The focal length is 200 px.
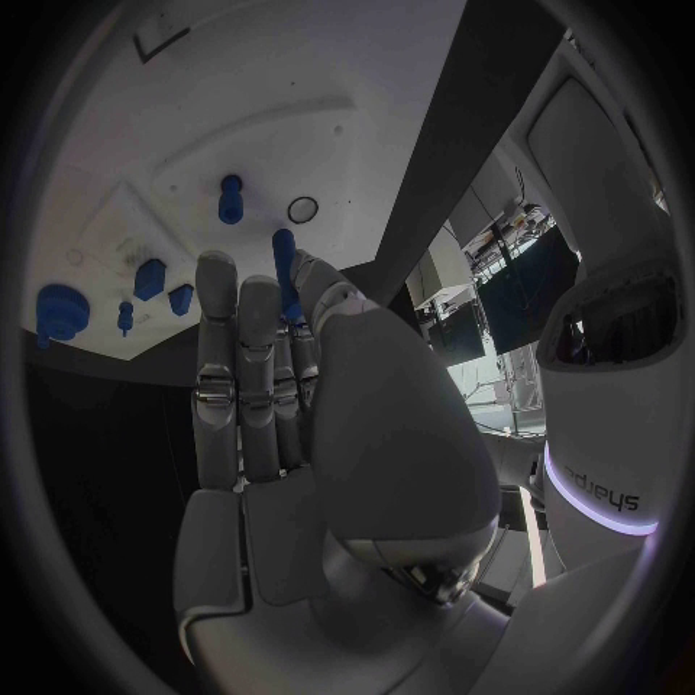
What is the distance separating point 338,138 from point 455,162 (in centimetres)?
11.5

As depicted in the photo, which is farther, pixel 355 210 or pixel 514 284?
pixel 514 284

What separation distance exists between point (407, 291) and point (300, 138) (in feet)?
4.699

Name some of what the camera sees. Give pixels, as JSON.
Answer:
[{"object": "blue peg", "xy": [284, 265]}]

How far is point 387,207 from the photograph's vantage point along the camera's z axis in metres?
0.159

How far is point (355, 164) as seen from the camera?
0.107m

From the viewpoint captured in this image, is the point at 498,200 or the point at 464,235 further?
the point at 464,235

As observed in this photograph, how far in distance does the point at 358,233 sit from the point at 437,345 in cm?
170.4

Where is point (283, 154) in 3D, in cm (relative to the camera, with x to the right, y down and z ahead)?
(-3.2, -8.3, 8.2)

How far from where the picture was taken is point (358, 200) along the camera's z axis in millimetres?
139

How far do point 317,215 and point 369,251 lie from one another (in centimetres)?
9.9

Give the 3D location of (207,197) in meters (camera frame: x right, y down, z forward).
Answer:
(-0.078, -0.068, 0.083)

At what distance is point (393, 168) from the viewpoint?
12.0 centimetres

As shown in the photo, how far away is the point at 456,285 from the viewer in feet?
4.540

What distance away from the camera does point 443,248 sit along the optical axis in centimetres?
136.1

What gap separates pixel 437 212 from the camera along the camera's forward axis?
18.7 cm

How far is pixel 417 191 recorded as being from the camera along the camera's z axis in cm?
15.1
